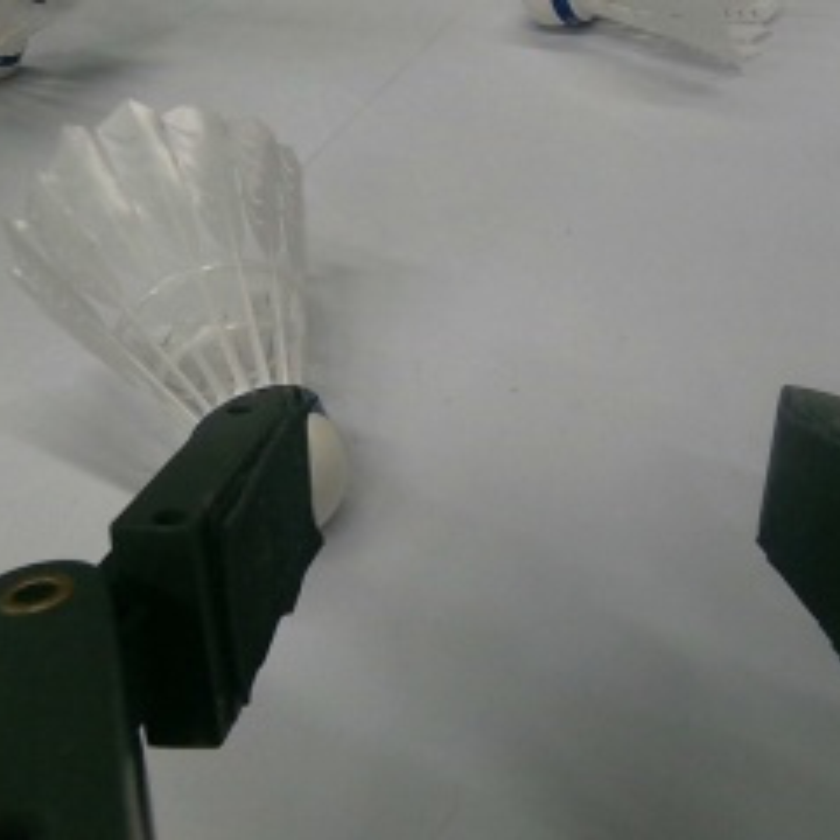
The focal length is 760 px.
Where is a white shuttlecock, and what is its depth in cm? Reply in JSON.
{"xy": [155, 232], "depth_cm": 13.9}
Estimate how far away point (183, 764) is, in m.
0.121
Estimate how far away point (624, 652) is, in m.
0.122
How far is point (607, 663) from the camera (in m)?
0.121
